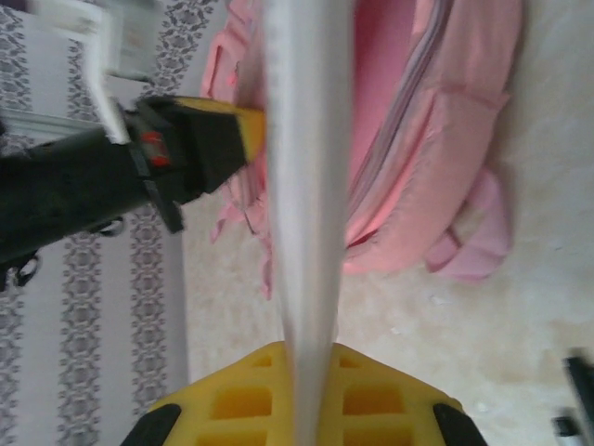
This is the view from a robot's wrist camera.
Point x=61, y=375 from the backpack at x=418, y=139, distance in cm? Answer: 80.8 cm
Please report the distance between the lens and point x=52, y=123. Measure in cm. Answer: 81.7 cm
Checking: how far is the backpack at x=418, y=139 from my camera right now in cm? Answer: 21.6 cm
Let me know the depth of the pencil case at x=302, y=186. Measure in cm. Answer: 7.6 cm
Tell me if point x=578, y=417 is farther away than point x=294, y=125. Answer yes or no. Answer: Yes
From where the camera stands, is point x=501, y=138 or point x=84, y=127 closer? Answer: Point x=501, y=138
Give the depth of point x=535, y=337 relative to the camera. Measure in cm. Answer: 21.0 cm
